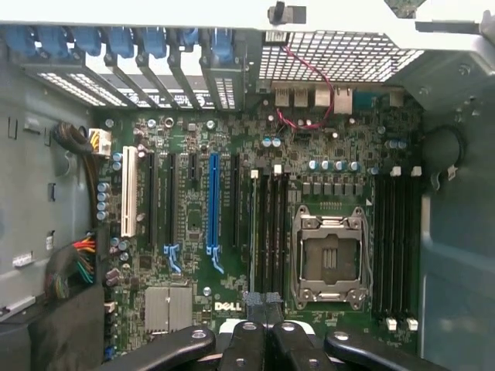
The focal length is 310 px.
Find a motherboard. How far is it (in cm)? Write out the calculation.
Position in the image: (222, 206)
Edges: (109, 226), (414, 223)
Size in the image = √((414 - 109)² + (226 - 223)²) = 305 px
Actual size ≈ 30.5 cm
Depth = focal length · actual size / size in the image = 310 · 30.5 / 305 = 31.0 cm
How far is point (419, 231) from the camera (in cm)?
30.7
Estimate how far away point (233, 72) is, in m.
0.199
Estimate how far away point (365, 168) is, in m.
0.306
